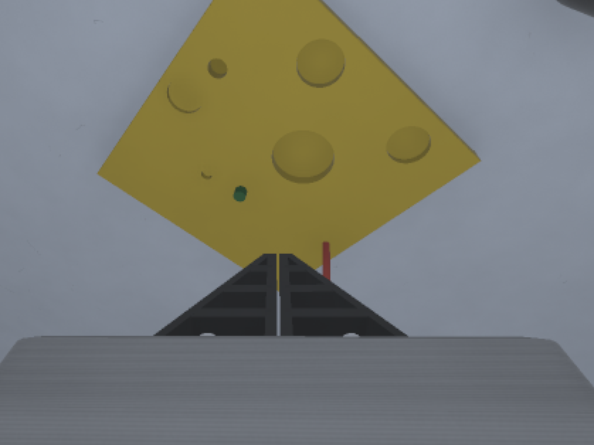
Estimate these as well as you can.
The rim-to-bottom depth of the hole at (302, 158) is 0.3 in.
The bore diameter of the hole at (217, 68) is 0.4 in.
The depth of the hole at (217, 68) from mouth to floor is 0.3 in.
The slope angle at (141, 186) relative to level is 0 deg.
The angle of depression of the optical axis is 49 deg.
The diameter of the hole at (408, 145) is 0.9 in.
